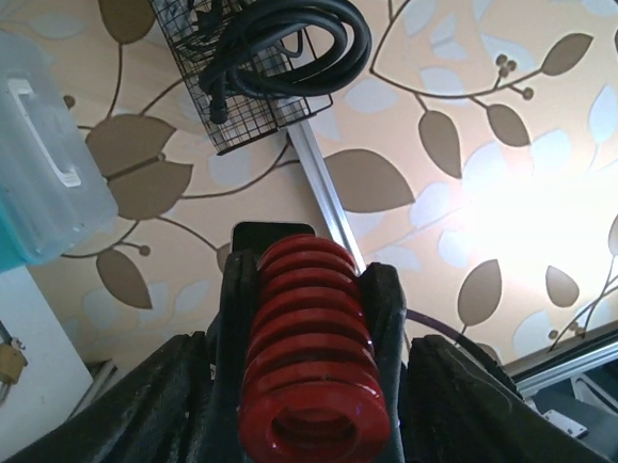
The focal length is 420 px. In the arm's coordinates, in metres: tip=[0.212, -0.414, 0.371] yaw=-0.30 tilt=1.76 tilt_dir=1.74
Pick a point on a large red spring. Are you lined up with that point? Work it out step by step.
Large red spring: at (312, 406)
Spot straight below the gripper: (313, 358)
Gap right in the picture ≈ 0.002 m
Gap up in the picture ≈ -0.021 m
Picture right, in the arm's axes = (cos(yaw), sin(yaw)) = (cos(-0.30), sin(-0.30)) = (0.955, -0.296)
Picture up, in the arm's axes = (-sin(yaw), cos(yaw)) = (0.296, 0.955)
Move = gap right · picture right + gap up · picture up = 0.002 · (0.955, -0.296) + (-0.021) · (0.296, 0.955) = (-0.004, -0.021) m
New position = tip + move = (0.212, -0.414) + (-0.004, -0.021) = (0.208, -0.435) m
Distance to move = √((-0.004)² + (-0.021)²) = 0.021 m
Lined up (within 0.02 m)? 0.021 ≥ 0.02, so no
